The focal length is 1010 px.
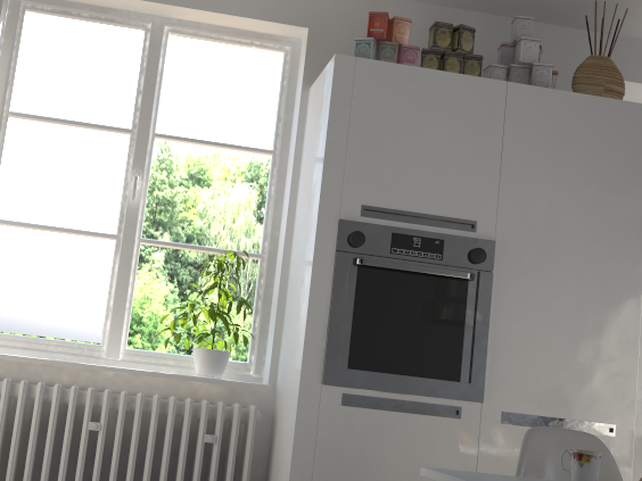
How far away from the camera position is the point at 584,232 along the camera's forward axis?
3.94m

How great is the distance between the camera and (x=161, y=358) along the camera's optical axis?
4.21 m

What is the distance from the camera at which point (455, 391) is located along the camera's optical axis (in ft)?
12.3

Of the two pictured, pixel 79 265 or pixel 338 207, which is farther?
pixel 79 265

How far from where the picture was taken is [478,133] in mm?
3903

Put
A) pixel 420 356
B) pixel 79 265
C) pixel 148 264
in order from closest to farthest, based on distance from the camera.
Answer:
pixel 420 356 → pixel 79 265 → pixel 148 264

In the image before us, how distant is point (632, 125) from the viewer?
4040mm

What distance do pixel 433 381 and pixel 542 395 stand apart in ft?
1.41

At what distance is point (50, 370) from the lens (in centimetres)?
395

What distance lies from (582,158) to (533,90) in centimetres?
33

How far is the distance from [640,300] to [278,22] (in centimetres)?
187

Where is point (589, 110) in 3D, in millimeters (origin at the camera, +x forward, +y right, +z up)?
(4010, 1050, 510)

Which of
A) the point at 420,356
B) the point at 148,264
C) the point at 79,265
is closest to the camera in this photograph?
the point at 420,356

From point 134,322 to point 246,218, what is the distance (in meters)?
2.05

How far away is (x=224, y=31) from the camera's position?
14.6 feet

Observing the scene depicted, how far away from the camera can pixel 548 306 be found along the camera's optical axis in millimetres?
3873

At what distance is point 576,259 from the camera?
12.9 feet

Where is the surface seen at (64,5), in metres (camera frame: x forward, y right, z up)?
(4.30, -1.11, 1.02)

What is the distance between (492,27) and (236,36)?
1143 mm

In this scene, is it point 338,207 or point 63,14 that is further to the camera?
point 63,14

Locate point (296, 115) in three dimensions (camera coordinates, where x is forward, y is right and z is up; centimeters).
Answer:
(435, -11, 54)

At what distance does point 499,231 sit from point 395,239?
41cm

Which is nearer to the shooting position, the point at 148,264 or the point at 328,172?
the point at 328,172
